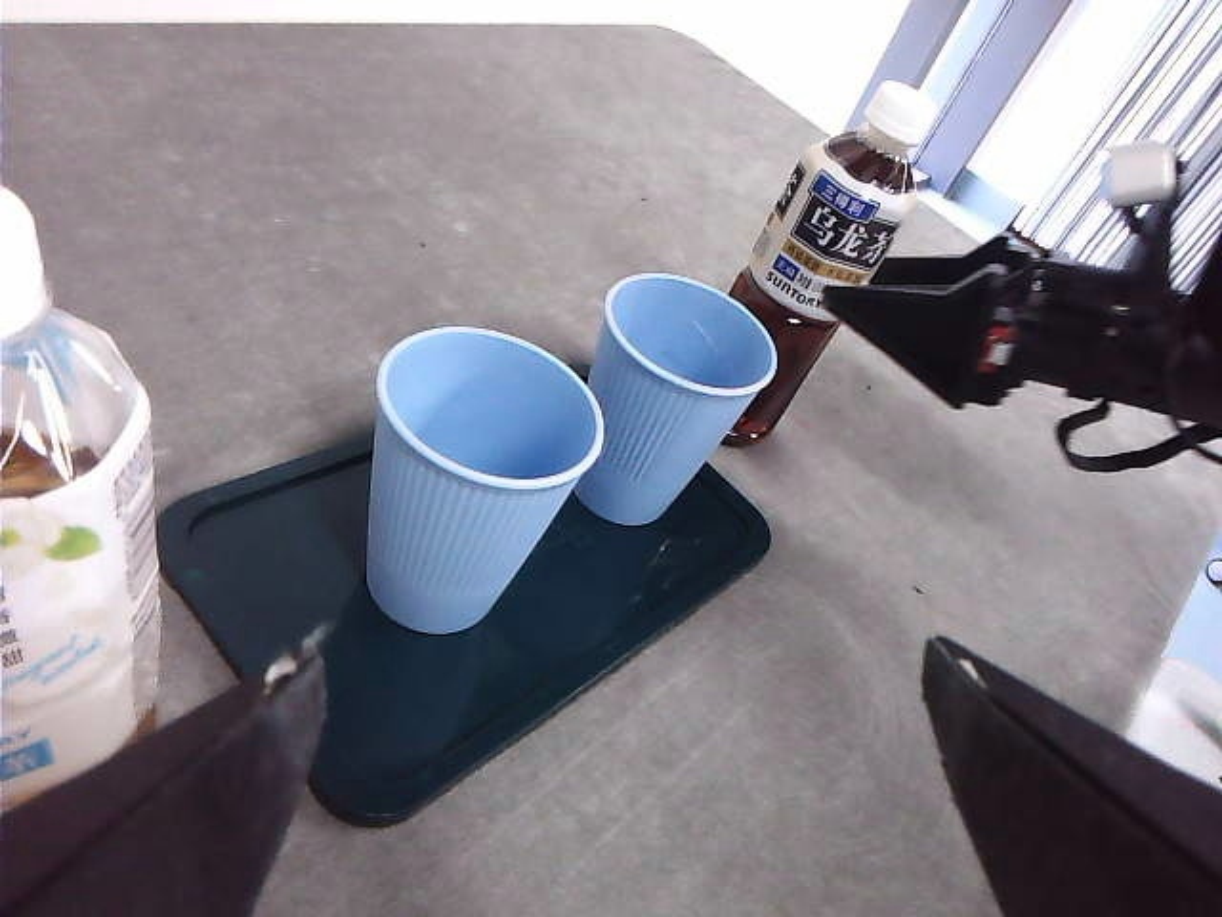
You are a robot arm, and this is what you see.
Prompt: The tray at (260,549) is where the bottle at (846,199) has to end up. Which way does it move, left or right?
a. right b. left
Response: b. left

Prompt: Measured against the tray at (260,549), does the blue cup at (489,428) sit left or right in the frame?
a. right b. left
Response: a. right

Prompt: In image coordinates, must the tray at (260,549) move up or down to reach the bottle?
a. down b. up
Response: b. up

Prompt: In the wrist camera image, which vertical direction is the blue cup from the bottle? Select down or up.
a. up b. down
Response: b. down

